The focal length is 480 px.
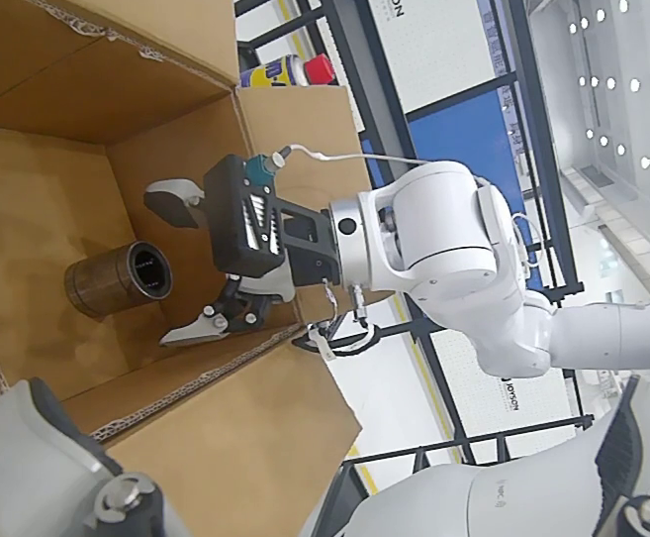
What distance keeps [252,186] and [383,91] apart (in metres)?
1.031

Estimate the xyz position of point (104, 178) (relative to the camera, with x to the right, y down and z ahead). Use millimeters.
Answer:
(-212, -84, 511)

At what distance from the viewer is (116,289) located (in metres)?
0.413

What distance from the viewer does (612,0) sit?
5555 millimetres

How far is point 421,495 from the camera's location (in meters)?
0.533

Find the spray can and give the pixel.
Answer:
(281,72)

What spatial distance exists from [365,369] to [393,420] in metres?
0.391

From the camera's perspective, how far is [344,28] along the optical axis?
1031 mm

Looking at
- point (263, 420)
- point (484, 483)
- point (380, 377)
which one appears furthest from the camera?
point (380, 377)

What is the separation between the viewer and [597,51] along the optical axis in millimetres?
5792

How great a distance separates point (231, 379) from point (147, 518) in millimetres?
260

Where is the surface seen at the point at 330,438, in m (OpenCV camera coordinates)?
(0.003, 0.151, 0.413)

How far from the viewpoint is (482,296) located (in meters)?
0.409

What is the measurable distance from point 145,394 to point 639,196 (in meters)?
6.849

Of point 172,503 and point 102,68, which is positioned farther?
point 102,68

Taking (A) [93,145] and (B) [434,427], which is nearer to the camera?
(A) [93,145]

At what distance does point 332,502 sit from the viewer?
5.823 ft

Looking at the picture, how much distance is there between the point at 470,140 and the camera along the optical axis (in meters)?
3.047
